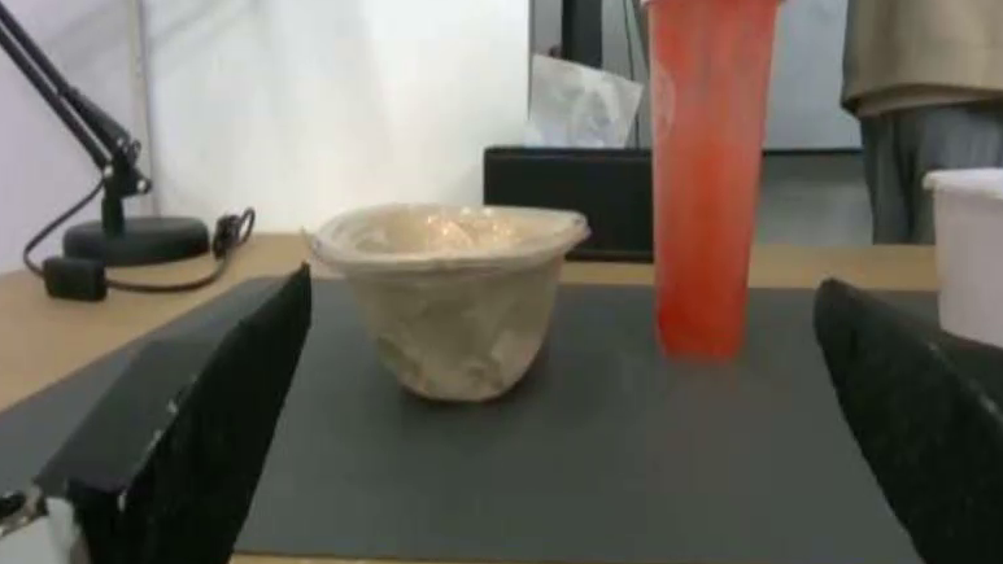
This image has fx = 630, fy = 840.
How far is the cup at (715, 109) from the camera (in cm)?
38.3
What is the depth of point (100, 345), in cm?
42.8
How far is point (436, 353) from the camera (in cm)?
32.1
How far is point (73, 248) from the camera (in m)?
0.665
